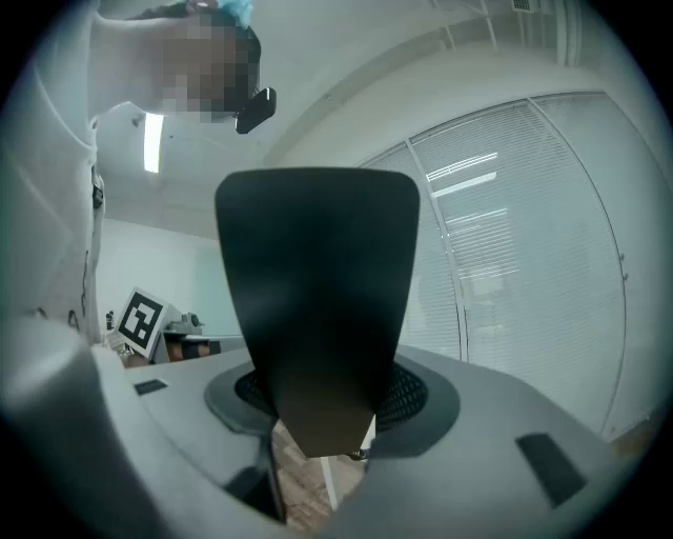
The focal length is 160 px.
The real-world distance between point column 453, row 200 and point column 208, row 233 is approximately 3.26 metres.
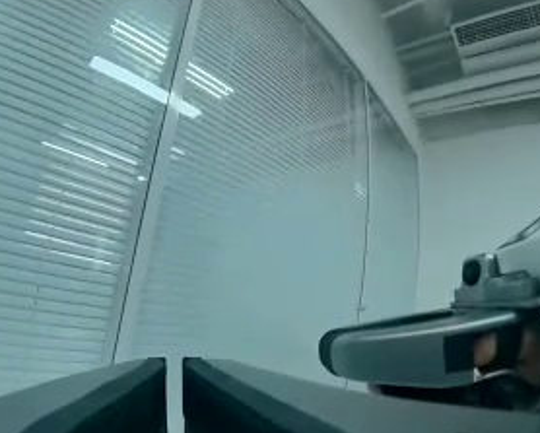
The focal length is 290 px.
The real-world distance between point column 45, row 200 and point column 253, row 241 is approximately 0.52 metres.
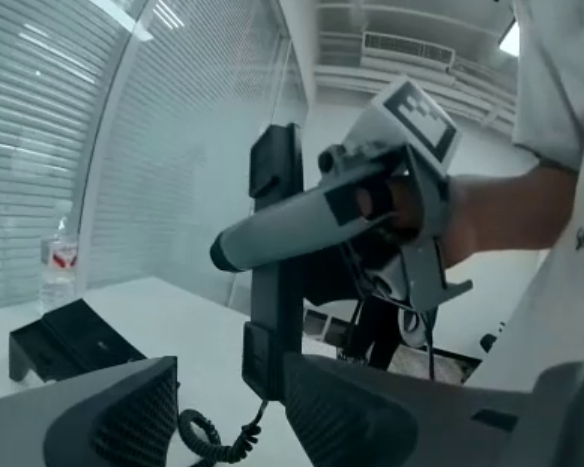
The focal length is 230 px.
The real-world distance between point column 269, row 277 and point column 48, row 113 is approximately 0.53 metres.
